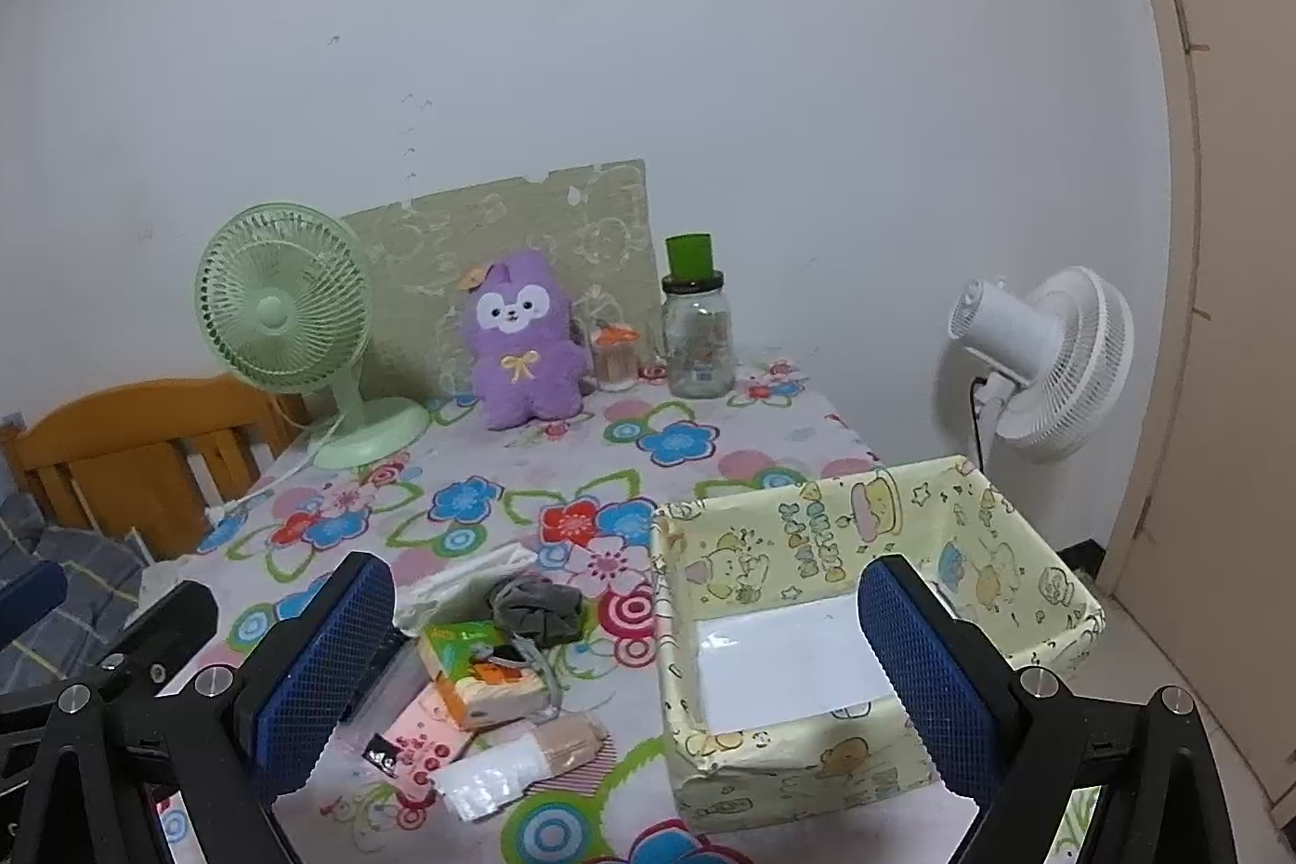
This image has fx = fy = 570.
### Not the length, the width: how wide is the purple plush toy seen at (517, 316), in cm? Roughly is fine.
About 12 centimeters, judging by the image.

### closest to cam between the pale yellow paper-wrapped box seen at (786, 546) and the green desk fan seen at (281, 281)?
Going with the pale yellow paper-wrapped box.

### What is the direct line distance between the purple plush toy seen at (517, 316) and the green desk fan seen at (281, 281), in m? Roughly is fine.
Looks like 0.28 meters.

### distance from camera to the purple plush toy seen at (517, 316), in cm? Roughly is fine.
About 66 centimeters.

